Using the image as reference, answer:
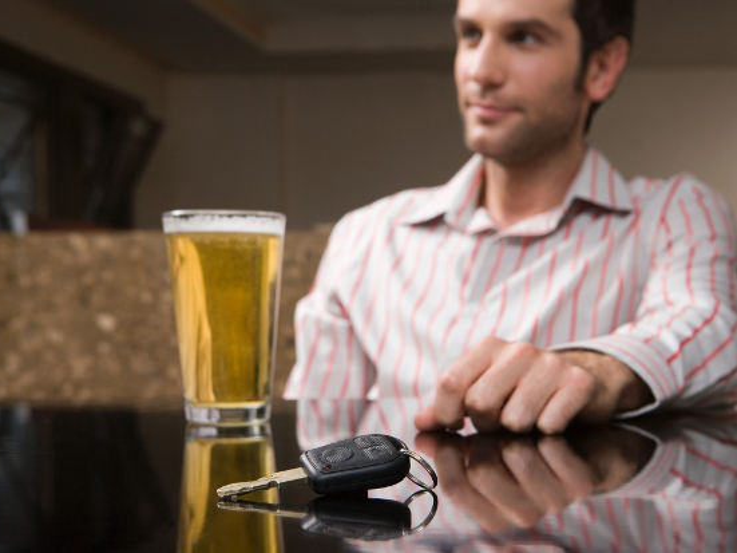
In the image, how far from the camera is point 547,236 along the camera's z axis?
3.88 feet

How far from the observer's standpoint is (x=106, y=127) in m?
5.97

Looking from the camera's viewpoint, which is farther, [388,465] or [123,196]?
[123,196]

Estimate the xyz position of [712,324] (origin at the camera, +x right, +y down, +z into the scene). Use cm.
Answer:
(37, 5, 86)

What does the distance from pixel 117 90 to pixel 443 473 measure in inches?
237

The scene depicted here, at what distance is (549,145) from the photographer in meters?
1.24

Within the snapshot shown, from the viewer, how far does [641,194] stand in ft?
3.95

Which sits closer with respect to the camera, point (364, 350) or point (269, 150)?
point (364, 350)

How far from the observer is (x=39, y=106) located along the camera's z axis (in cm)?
517

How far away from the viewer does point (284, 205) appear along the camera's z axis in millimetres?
7117

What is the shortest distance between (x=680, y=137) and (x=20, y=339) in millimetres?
6142

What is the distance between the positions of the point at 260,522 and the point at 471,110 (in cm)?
94

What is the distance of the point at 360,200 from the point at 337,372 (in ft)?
19.3

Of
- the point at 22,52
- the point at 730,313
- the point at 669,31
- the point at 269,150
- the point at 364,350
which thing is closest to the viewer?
the point at 730,313

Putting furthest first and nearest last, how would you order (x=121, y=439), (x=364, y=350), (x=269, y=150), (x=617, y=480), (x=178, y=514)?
(x=269, y=150)
(x=364, y=350)
(x=121, y=439)
(x=617, y=480)
(x=178, y=514)

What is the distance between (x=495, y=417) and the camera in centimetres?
58

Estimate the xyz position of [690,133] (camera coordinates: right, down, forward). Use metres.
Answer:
(2.75, -1.22, 6.84)

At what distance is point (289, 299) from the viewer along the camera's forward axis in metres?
1.90

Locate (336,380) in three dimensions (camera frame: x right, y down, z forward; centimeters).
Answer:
(-5, 16, 122)

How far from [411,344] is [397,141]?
19.6 ft

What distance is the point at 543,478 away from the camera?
42 centimetres

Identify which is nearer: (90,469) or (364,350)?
(90,469)

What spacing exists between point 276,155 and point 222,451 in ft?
21.8
